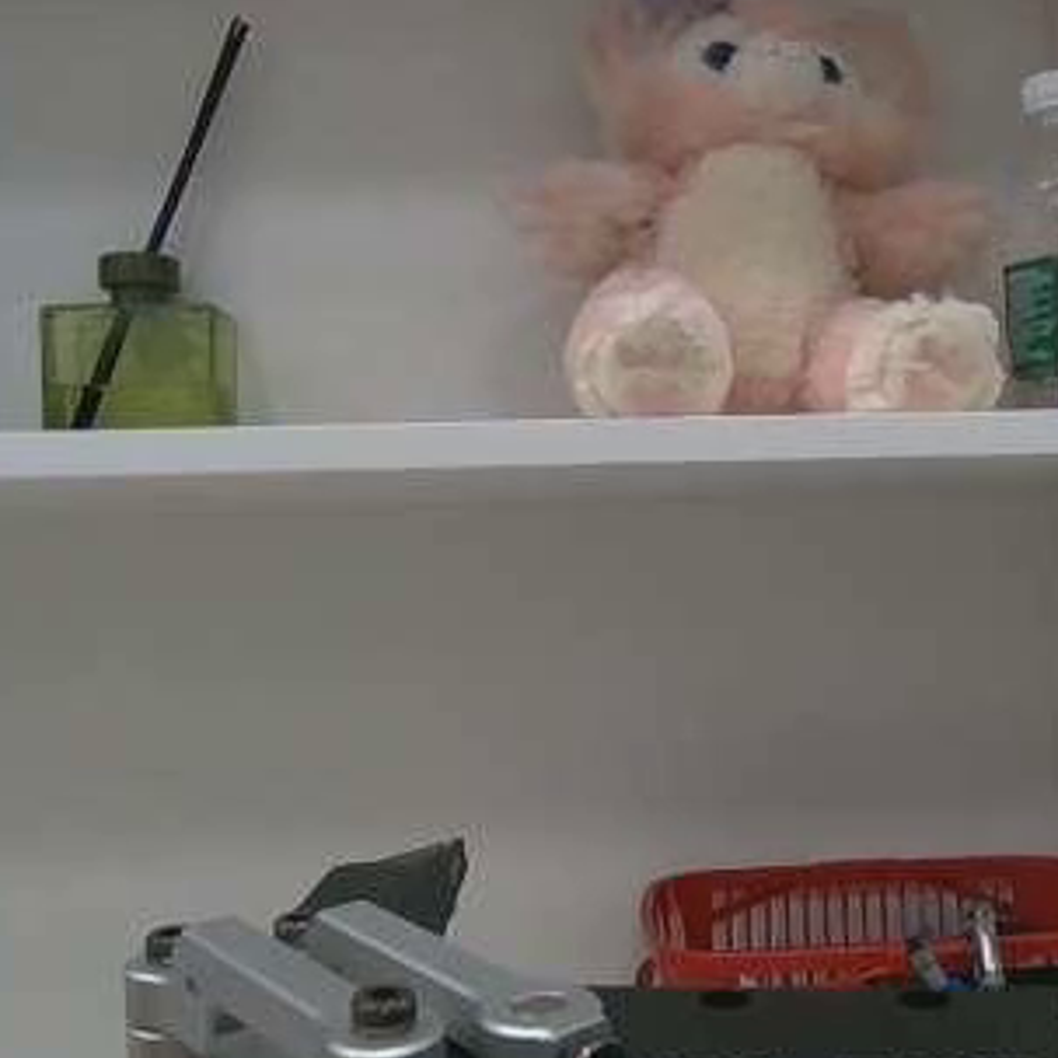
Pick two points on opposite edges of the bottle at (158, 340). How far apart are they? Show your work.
Physical size ≈ 9.6 cm
Opposite edges: (43, 340), (232, 340)
Size in the image = 232 − 43 = 189 px
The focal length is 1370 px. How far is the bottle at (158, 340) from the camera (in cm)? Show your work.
Distance from the camera = focal length × physical size / size in the image = 1370 × 9.6 / 189 = 69.6 cm
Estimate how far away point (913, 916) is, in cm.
77.4
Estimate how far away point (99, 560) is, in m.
0.748
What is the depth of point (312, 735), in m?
0.756
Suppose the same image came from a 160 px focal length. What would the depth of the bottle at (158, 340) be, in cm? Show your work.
Distance from the camera = focal length × physical size / size in the image = 160 × 9.6 / 189 = 8.1 cm
